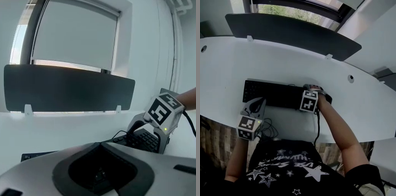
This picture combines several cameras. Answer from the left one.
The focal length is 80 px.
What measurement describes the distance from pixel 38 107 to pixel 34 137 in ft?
0.632

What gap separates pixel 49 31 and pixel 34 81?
465 millimetres

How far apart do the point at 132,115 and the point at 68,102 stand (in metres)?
0.437

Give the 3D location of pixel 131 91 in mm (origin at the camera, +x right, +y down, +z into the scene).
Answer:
(243, -48, 582)

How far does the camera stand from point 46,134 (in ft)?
0.826

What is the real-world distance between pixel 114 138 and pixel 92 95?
0.272 m

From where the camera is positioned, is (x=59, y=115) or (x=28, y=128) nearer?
(x=28, y=128)

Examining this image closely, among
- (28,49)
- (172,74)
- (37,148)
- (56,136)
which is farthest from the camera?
(172,74)

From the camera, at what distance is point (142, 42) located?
2.106 ft

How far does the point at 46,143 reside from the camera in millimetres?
212

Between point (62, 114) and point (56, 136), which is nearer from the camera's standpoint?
point (56, 136)

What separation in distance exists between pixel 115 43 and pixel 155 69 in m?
0.526

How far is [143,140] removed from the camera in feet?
0.842

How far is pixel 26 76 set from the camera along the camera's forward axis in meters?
0.313

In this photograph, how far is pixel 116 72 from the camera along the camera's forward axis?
2.467 feet

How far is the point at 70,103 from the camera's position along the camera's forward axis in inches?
16.83

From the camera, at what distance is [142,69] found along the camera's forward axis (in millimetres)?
703

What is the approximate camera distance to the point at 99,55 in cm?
70.9

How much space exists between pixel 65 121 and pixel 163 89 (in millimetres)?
974

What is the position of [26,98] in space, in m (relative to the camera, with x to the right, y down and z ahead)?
(-0.350, 0.000, 0.334)

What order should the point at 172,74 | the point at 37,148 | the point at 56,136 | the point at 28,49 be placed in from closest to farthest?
the point at 37,148, the point at 56,136, the point at 28,49, the point at 172,74

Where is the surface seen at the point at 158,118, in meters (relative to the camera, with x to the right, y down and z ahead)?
(0.146, 0.049, 0.171)

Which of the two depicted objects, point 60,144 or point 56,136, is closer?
point 60,144
